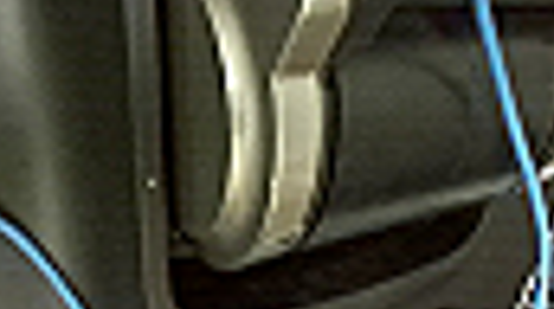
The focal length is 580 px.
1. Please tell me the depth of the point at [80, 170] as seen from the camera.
0.225 m, roughly.
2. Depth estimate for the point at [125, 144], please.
It's about 0.213 m away.
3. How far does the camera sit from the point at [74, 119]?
Close to 0.220 m.
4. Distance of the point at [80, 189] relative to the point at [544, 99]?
Straight line: 0.186 m.
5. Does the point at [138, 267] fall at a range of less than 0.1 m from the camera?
no
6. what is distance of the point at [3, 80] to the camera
Approximately 0.217 m.
